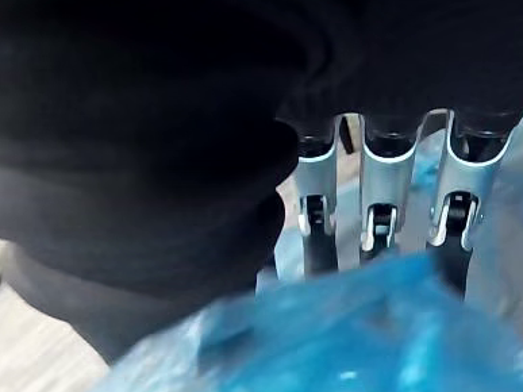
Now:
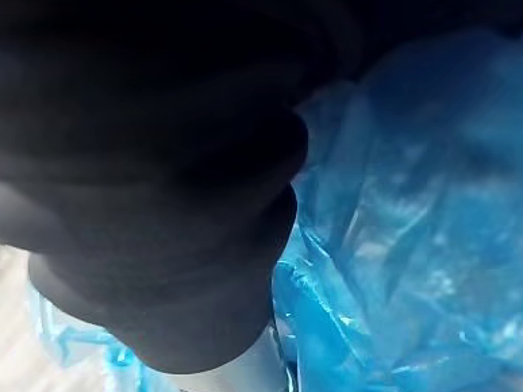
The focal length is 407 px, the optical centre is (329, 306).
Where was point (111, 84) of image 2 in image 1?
on the gripper
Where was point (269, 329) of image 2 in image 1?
moved
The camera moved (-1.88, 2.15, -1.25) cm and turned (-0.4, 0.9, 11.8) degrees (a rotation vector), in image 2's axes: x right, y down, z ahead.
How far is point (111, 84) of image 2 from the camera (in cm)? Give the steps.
In image 1: it moves with the camera, so can't triangulate
Depth ≈ 5.3 cm
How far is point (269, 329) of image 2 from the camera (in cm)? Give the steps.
In image 1: it moved, so can't triangulate
Depth ≈ 11.1 cm
